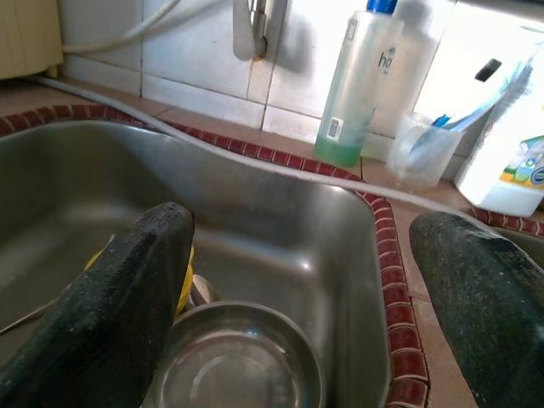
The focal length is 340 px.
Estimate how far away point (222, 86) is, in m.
0.482
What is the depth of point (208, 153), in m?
0.422
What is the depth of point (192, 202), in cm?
46.1
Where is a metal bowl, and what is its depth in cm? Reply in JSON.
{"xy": [236, 354], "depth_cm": 33.9}
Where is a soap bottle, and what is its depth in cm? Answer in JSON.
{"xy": [372, 33], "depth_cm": 36.2}
